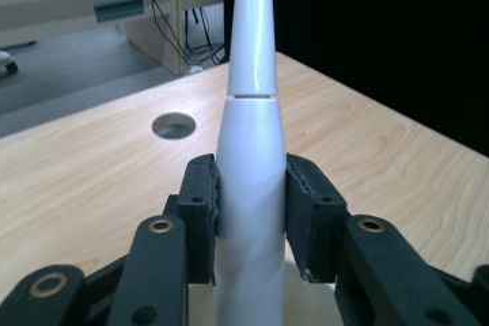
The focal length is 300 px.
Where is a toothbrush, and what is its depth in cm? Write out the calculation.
Position in the image: (251, 152)
Edges: (216, 162), (285, 163)
Apparent size = sqrt((285 - 216)^2 + (163 - 162)^2) = 69 px
True size ≈ 2.2 cm
Distance = focal length * true size / apparent size = 300 * 2.2 / 69 = 9.6 cm
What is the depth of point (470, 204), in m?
0.272
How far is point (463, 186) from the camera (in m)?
0.288
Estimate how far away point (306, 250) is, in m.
0.079
